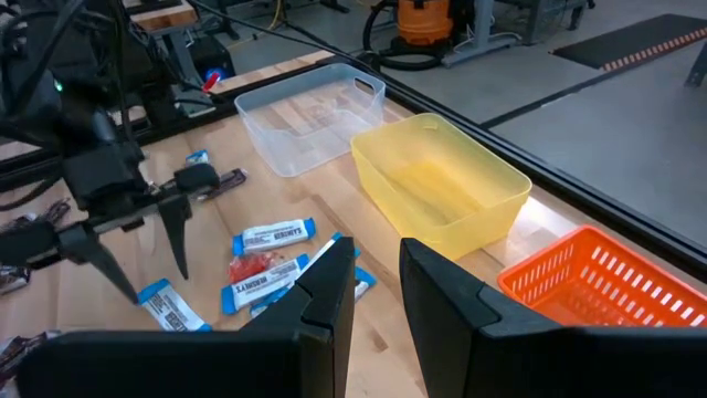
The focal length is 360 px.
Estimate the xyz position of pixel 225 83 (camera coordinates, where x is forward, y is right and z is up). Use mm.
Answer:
(752, -264, 239)

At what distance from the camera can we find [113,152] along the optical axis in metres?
0.297

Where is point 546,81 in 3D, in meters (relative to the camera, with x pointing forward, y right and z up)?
(2.422, 1.317, 0.787)

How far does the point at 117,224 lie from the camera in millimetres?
343

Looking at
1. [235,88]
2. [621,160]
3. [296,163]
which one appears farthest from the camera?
[621,160]

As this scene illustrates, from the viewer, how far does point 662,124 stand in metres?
1.945

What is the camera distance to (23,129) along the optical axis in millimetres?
287

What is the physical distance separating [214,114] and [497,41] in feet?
9.207

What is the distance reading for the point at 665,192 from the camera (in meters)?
1.570

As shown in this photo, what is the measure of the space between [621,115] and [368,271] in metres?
2.335

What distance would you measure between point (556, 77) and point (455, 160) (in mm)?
2466

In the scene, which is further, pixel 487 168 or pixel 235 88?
pixel 235 88

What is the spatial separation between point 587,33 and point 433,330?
3.703 m

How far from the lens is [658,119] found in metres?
1.983

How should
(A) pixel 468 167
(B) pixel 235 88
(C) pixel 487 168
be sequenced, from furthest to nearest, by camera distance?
(B) pixel 235 88 → (A) pixel 468 167 → (C) pixel 487 168

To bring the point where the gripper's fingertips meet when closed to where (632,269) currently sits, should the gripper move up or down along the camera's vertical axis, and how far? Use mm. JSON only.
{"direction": "down", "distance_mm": 39}

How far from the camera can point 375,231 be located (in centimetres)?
40.9

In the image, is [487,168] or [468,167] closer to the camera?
[487,168]

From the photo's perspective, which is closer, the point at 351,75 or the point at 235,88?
the point at 351,75

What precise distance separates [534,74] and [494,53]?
463mm

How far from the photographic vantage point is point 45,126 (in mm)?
297

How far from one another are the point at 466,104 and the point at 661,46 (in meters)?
1.628

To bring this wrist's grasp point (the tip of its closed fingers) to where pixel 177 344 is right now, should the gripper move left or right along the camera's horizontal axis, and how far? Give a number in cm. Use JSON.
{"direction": "left", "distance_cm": 2.7}

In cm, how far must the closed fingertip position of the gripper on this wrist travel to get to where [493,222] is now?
26.8

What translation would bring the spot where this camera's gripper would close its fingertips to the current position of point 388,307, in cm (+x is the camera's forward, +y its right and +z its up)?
(22.5, 2.3, -8.4)

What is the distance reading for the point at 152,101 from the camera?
0.586 m

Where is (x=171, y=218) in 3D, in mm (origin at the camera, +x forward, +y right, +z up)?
(346, -174, -20)
